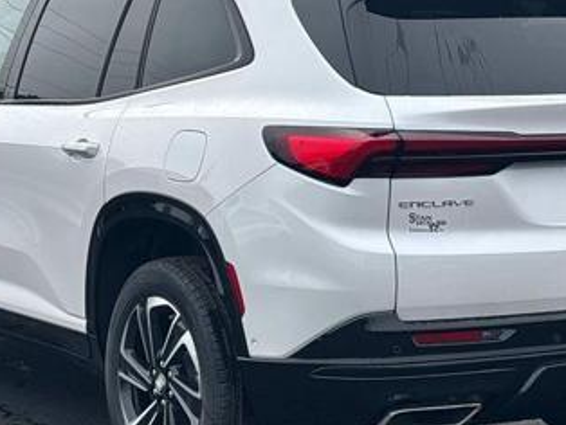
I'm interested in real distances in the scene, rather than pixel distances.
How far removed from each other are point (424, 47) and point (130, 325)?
4.64ft

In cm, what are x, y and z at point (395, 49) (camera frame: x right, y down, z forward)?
(33, -47, 453)

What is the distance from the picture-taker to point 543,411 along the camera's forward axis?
4648 millimetres

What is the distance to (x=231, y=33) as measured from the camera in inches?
195

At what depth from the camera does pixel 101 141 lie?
5.27m

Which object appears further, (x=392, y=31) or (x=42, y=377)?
(x=42, y=377)

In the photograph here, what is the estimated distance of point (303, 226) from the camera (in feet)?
14.4

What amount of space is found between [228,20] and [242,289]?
0.93 meters

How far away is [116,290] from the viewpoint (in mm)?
5382

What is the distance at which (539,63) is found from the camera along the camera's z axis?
4639 millimetres

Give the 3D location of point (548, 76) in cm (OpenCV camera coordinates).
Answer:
(79, -40, 462)

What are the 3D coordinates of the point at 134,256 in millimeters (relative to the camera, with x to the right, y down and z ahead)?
(-503, 149, 5312)

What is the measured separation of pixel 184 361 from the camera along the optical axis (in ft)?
16.5

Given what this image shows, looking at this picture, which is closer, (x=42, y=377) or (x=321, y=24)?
(x=321, y=24)

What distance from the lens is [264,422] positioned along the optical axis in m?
4.63

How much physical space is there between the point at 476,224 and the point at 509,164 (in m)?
0.20

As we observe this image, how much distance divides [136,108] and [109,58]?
1.34ft

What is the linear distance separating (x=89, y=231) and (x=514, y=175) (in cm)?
159

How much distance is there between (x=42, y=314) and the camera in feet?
18.9

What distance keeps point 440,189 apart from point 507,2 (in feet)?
2.30
